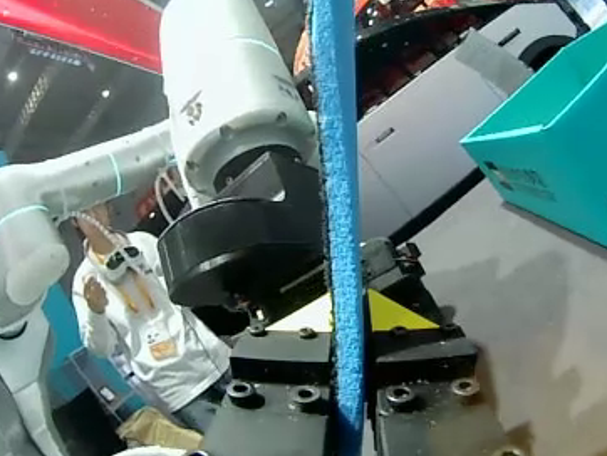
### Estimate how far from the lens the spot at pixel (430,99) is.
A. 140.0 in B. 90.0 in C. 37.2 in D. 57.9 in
B.

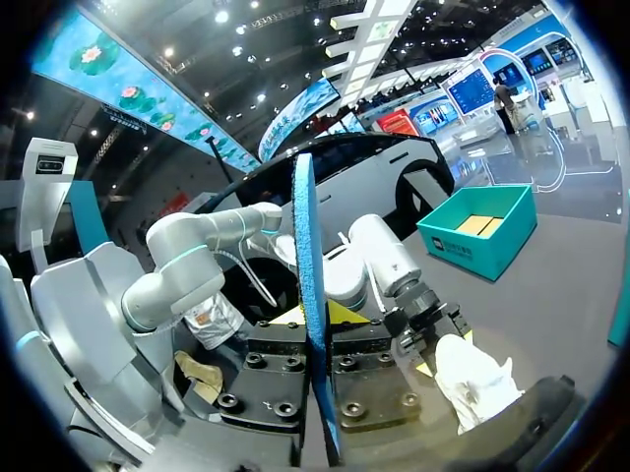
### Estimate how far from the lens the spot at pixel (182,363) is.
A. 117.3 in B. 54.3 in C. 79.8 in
B.

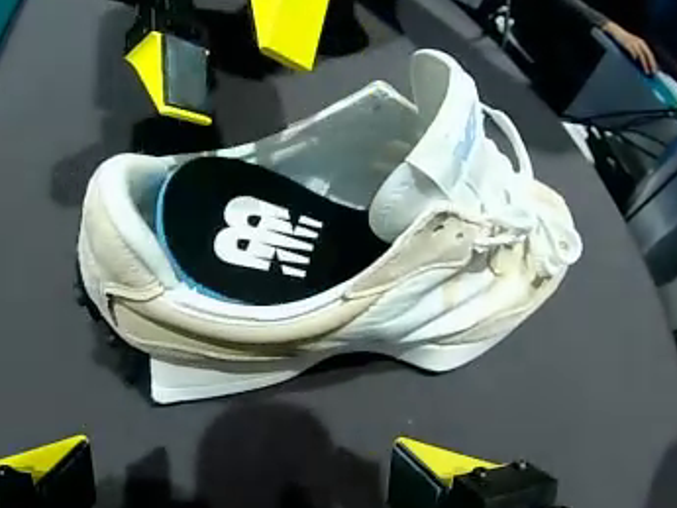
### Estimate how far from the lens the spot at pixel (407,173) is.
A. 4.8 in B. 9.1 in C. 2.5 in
A.

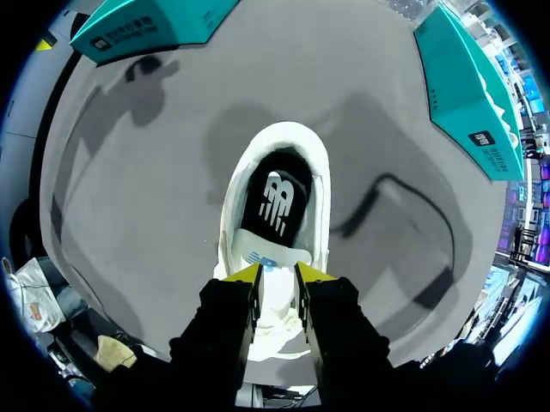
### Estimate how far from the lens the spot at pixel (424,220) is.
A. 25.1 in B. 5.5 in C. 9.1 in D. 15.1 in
C.

